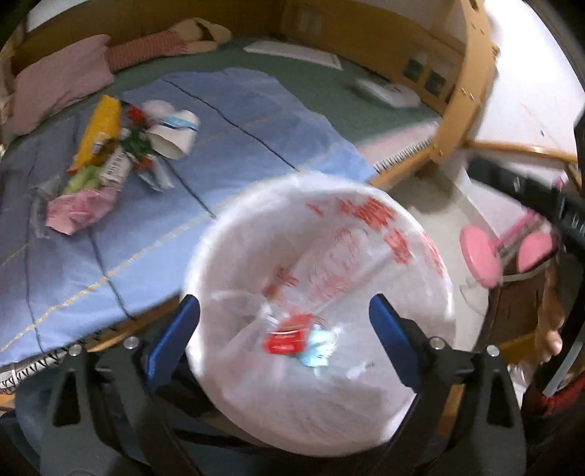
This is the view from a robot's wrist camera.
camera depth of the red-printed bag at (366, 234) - 11.1 inches.
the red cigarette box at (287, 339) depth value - 11.5 inches.
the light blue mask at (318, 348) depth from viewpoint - 13.1 inches.
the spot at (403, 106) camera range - 26.8 inches.
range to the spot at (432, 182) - 43.7 inches.
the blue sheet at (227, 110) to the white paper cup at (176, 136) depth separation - 4.9 inches.
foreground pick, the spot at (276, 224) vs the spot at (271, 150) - The spot at (276, 224).
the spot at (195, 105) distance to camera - 17.0 inches.
